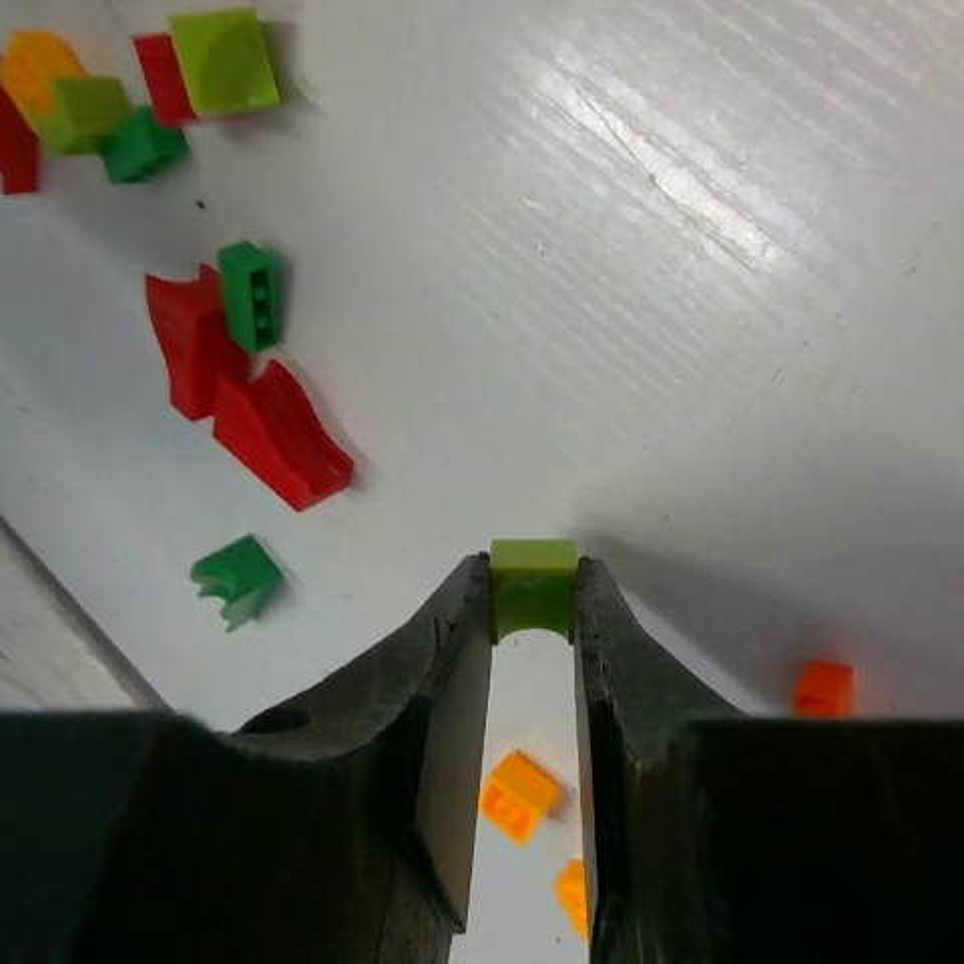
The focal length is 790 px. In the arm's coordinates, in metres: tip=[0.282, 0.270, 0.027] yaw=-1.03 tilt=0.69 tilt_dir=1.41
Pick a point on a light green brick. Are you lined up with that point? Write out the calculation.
Light green brick: pixel (531, 583)
Spot straight below the gripper: (533, 575)
Offset right in the image ≈ 0.003 m
Offset up in the image ≈ 0.003 m
Image right, in the arm's axes = (cos(yaw), sin(yaw)) = (cos(-1.03), sin(-1.03)) = (0.515, -0.857)
Image up, in the arm's axes = (-sin(yaw), cos(yaw)) = (0.857, 0.515)
Move = offset right × image right + offset up × image up = 0.003 × (0.515, -0.857) + 0.003 × (0.857, 0.515) = (0.004, -0.001) m
New position = tip + move = (0.282, 0.270) + (0.004, -0.001) = (0.286, 0.269) m
Length of the move = √(0.004² + (-0.001)²) = 0.004 m
Lined up (within 0.02 m)? 0.004 < 0.02, so yes
